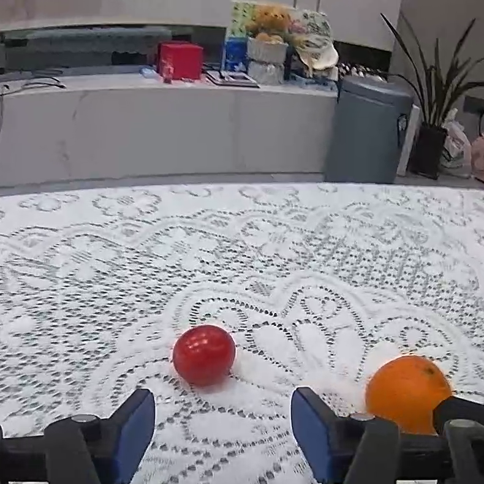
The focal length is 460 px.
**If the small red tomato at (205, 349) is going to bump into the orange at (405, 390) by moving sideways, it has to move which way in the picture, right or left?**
Right

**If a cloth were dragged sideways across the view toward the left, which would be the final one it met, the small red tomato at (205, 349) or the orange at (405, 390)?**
The small red tomato

